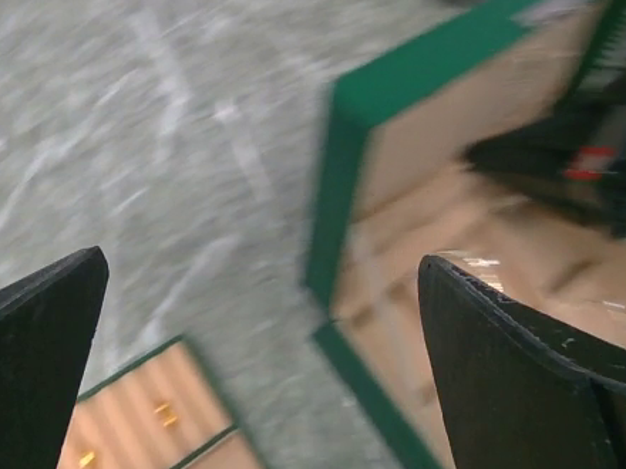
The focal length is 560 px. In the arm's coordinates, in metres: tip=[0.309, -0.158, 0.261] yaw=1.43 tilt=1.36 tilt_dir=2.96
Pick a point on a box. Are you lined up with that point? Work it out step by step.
Box: pixel (158, 459)
Going straight down, the gripper lands at: (200, 389)
Offset right in the picture ≈ -0.021 m
Offset up in the picture ≈ -0.041 m
Picture right, in the arm's axes = (cos(yaw), sin(yaw)) = (cos(1.43), sin(1.43)) = (0.140, 0.990)
Picture up, in the arm's axes = (-sin(yaw), cos(yaw)) = (-0.990, 0.140)
Move = offset right * picture right + offset up * picture up = -0.021 * (0.140, 0.990) + (-0.041) * (-0.990, 0.140) = (0.038, -0.027) m
New position = tip + move = (0.309, -0.158) + (0.038, -0.027) = (0.347, -0.185) m
Distance to move = sqrt(0.038^2 + (-0.027)^2) = 0.047 m
Lined up (within 0.02 m)? 0.047 >= 0.02, so no
